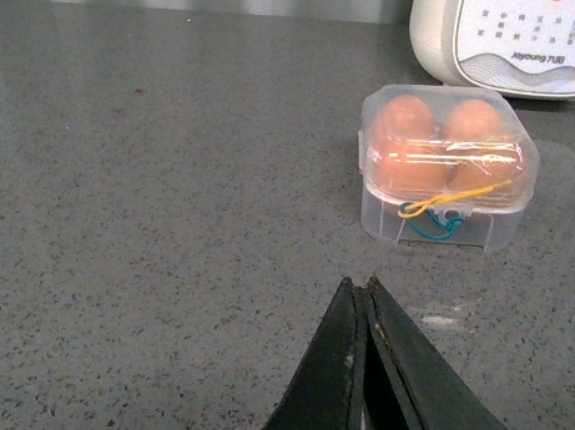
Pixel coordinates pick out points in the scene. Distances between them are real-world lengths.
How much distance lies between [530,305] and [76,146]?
1.105 feet

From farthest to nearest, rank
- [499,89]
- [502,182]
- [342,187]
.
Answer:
[499,89] → [342,187] → [502,182]

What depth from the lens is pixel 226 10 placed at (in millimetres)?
713

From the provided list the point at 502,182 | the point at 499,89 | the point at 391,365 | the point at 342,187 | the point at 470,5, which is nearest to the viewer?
the point at 391,365

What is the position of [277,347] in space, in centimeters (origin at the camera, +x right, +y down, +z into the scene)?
(-0.5, 6.3, 24.1)

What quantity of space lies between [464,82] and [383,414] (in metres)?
0.439

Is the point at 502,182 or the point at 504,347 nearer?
the point at 504,347

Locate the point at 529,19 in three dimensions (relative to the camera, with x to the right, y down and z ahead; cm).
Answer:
(20.6, -16.7, 40.7)

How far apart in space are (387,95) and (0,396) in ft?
0.889

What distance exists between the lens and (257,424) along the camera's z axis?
0.210 m

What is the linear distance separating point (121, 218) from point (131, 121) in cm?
13.9

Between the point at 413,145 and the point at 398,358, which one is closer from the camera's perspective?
the point at 398,358

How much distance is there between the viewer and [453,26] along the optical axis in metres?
0.428

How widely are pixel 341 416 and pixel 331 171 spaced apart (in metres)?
0.311

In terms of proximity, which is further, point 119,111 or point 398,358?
point 119,111

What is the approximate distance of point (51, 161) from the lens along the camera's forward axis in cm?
37.1

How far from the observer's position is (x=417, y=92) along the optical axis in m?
0.331

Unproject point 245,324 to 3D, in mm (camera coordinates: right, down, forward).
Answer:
(-21, 54, 251)

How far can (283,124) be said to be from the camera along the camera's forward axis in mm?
429

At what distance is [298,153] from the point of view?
15.27 inches

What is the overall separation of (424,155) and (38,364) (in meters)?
0.222

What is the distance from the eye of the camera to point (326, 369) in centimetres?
7.3

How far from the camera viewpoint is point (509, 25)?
1.353ft
